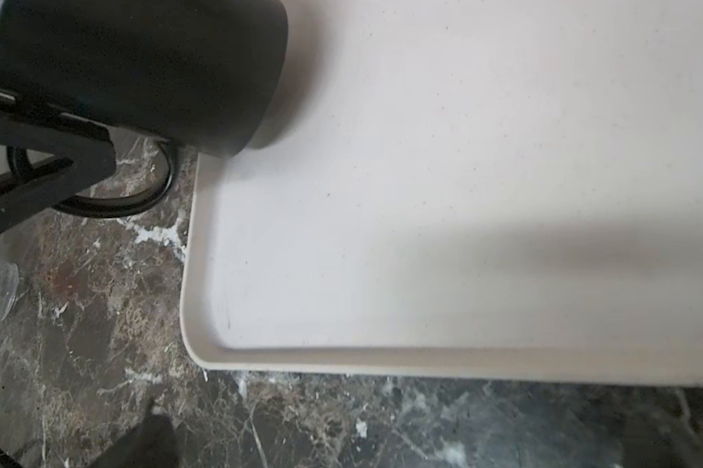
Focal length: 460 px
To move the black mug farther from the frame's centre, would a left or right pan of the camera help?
right
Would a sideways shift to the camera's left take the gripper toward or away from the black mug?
toward
